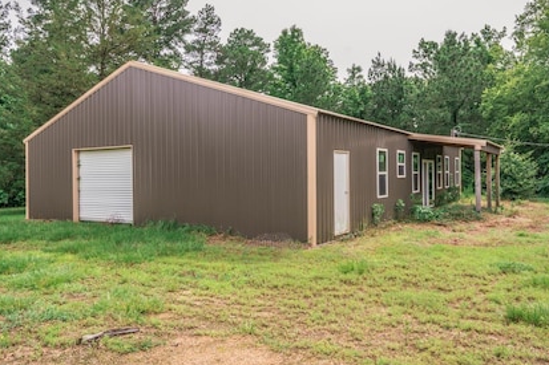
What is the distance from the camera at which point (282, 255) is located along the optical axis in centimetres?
724

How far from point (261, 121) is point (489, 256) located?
4.82 metres

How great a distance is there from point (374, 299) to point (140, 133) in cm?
732

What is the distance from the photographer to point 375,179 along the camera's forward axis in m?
10.9

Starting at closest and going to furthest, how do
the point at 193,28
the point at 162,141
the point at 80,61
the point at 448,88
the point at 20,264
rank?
the point at 20,264
the point at 162,141
the point at 80,61
the point at 448,88
the point at 193,28

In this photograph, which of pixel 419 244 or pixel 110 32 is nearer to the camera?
pixel 419 244

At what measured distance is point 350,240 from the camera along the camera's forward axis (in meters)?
8.84

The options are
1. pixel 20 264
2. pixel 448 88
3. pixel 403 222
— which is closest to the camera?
pixel 20 264

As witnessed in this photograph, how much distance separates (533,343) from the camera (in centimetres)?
368

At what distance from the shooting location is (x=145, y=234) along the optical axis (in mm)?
8639

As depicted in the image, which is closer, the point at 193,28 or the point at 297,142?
the point at 297,142

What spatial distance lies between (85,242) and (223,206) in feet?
9.41

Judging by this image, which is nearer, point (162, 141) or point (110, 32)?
point (162, 141)

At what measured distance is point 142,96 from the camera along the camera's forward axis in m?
9.92

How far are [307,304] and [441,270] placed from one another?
264 cm

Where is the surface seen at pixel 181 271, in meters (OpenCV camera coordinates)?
(-1.38, 1.30, 6.03)

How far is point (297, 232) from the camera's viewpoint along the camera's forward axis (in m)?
8.16

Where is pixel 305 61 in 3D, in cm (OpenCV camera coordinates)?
(186, -755, 2523)

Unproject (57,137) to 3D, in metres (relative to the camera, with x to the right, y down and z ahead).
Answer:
(-6.27, -1.31, 11.51)

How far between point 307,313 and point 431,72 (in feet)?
87.0

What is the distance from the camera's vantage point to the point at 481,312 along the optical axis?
4.42m

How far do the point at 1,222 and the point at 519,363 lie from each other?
1261 cm

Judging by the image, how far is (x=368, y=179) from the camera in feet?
34.5
